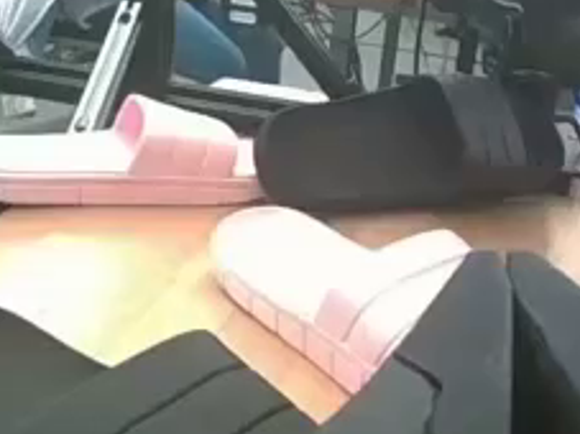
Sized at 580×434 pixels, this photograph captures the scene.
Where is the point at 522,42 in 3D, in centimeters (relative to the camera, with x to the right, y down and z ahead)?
(19.4, -14.6, 66.8)

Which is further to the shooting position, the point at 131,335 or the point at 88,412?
the point at 131,335

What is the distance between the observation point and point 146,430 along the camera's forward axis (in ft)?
0.939

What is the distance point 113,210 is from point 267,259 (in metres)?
0.163

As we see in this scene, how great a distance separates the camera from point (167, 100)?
820mm

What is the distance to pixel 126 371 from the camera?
0.306 m

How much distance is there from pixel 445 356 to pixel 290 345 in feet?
1.273

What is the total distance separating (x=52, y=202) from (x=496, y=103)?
1.132 ft

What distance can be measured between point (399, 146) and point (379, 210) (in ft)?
0.174

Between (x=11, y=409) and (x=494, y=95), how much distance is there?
45.4 centimetres

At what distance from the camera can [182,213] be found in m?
0.615

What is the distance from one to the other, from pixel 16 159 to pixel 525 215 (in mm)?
385

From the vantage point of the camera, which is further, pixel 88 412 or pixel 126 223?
pixel 126 223

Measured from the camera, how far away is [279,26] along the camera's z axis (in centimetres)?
75.6

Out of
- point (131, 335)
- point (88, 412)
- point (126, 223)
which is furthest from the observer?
point (126, 223)

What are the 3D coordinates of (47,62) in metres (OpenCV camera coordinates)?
(-0.240, -0.157, 0.878)

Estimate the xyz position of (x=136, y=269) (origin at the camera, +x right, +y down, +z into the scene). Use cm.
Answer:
(-9.1, 3.1, 53.1)

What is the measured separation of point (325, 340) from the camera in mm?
428

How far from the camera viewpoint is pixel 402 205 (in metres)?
0.651

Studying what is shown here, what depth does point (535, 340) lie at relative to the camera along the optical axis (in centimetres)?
8.3

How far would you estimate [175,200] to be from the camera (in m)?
0.627

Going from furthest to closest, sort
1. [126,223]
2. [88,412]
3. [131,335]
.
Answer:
[126,223] > [131,335] > [88,412]
